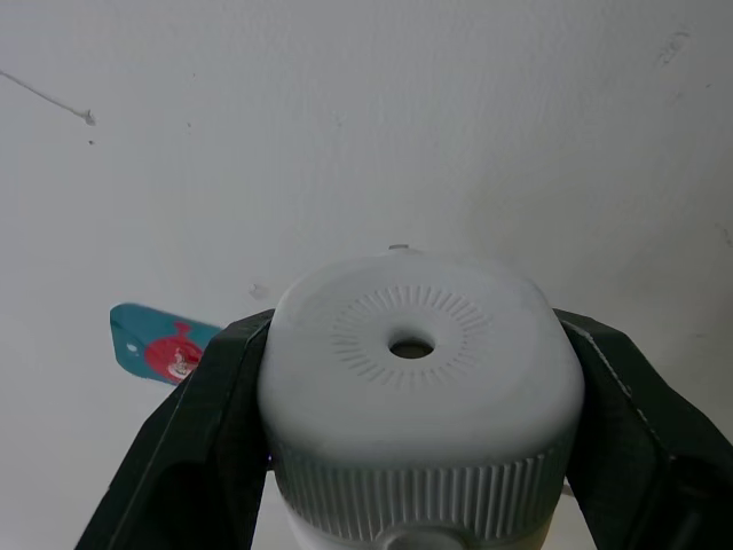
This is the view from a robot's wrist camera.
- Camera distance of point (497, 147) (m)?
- ~0.171 m
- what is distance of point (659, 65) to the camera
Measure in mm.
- ~144 mm
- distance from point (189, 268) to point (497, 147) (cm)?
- ~16.5 cm
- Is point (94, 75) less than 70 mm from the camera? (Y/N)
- N
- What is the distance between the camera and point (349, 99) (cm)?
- ~16.8 cm
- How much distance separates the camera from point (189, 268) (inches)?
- ~9.3 in
